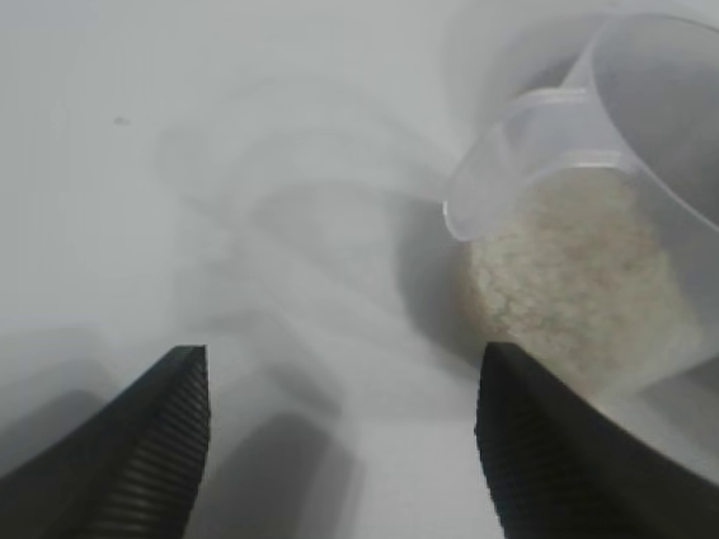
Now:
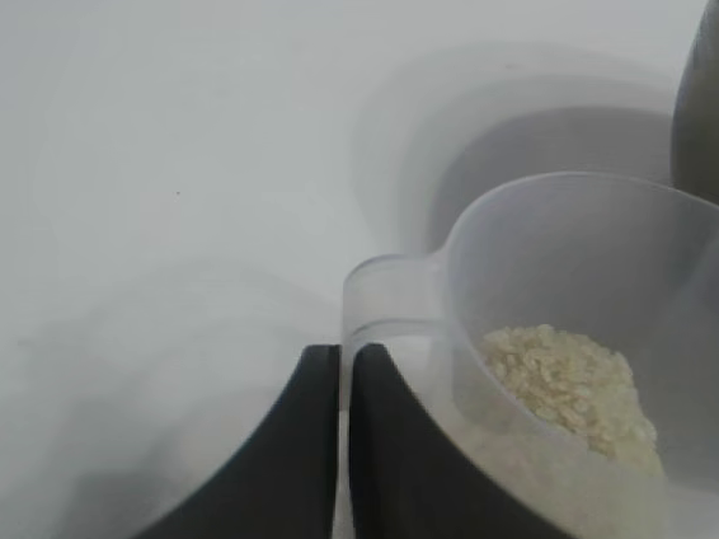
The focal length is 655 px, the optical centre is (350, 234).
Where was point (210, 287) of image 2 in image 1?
[295, 121]
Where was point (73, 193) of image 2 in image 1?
[182, 7]
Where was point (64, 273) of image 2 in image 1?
[164, 74]
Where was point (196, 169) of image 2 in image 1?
[299, 16]
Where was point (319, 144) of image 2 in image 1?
[419, 24]
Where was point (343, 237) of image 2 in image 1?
[426, 111]
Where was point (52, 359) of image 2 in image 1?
[144, 142]
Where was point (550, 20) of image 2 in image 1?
out of view
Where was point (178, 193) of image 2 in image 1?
[279, 33]
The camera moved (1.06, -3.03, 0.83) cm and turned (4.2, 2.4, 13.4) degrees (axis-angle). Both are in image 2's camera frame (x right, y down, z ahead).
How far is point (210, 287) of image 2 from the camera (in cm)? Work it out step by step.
Same point in image 1: (295, 121)
Lens distortion: small
With the camera's turn undone = (295, 121) rotated by (-4.2, -2.4, -13.4) degrees = (249, 188)
Disparity in y = 188 - 287 = -99 px
Pixels from centre = 188 - 234 = -46 px
Depth = (focal length × move down - pixels from centre × move ahead) / disparity = (655 × (-3.03) - (-46) × 0.83) / (-99) = (-1984.65 - (-38.18)) / (-99) = -1946.47 / (-99) = 19.7 cm
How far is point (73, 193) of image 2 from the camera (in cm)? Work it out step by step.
Same point in image 1: (182, 7)
Lens distortion: small
With the camera's turn undone = (182, 7) rotated by (-4.2, -2.4, -13.4) degrees = (114, 104)
Disparity in y = 104 - 193 = -89 px
Pixels from centre = 104 - 234 = -130 px
Depth = (focal length × move down - pixels from centre × move ahead) / disparity = (655 × (-3.03) - (-130) × 0.83) / (-89) = (-1984.65 - (-107.9)) / (-89) = -1876.75 / (-89) = 21.1 cm
